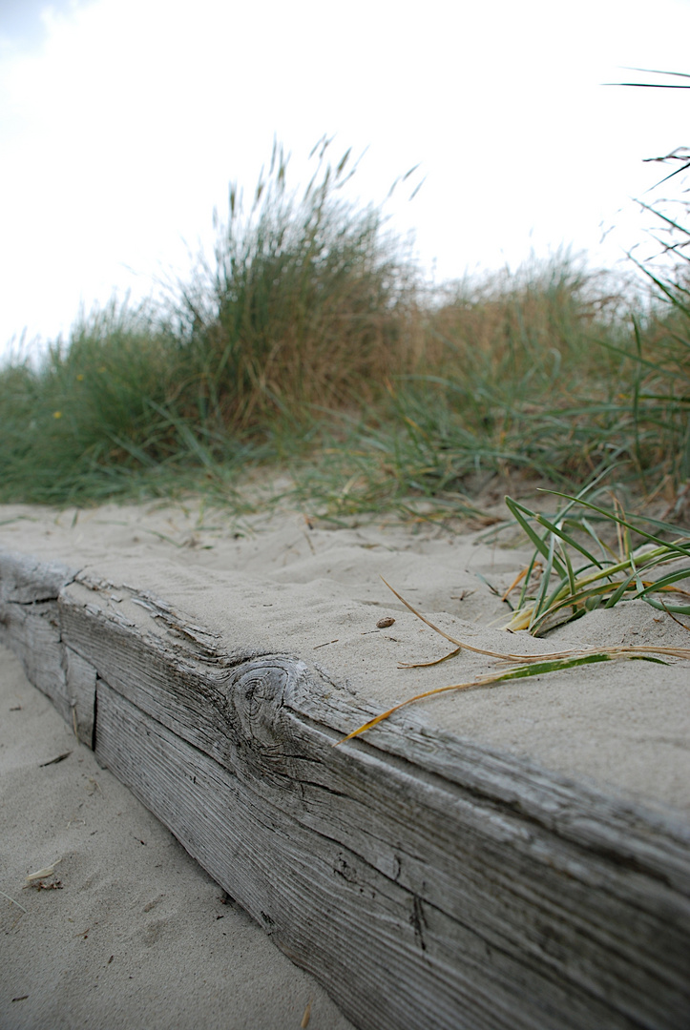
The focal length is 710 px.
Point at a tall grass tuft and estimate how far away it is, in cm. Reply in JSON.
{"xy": [294, 304], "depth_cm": 196.8}
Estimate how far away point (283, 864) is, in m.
0.464
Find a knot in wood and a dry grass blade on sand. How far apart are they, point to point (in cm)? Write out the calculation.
Knot in wood: pixel (259, 700), depth ≈ 48.4 cm
Dry grass blade on sand: pixel (519, 669), depth ≈ 45.2 cm
Gap in the image plane ≈ 17.1 cm
Depth gap = 48.4 − 45.2 = 3.2 cm
Total distance = √(gap in the image plane² + depth gap²) = √(17.1² + 3.2²) = 17.4 cm
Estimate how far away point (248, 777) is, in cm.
49.3
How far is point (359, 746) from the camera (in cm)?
41.0
